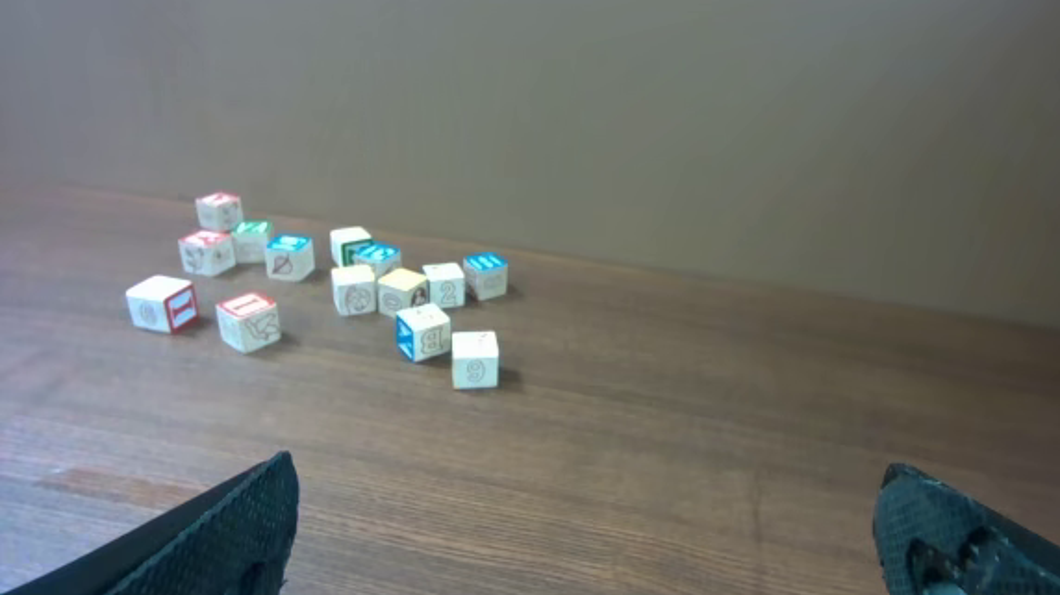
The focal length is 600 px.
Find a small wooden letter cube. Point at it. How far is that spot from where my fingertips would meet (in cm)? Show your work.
Where the fingertips would meet: pixel (585, 494), depth ≈ 9.5 cm
Small wooden letter cube: pixel (475, 345), depth ≈ 41.8 cm
Forward = object depth − fingertip depth = 41.8 − 9.5 = 32.3 cm
Right of the fingertips ≈ -7.7 cm
Down from the fingertips ≈ 1.5 cm
Straight-line distance = √(forward² + right² + down²) = √(32.3² + (-7.7)² + 1.5²) = 33.2 cm
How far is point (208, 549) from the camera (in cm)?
7.3
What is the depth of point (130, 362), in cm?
40.7
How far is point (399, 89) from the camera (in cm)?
59.8
